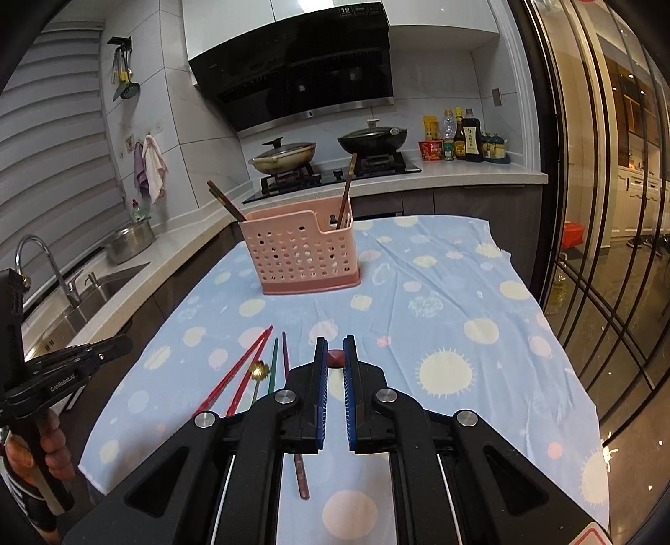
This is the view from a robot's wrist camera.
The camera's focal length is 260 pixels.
1. Which one is closer to the lens, the steel bowl near (131,239) or the dark-red chopstick near (266,336), in this image?
the dark-red chopstick
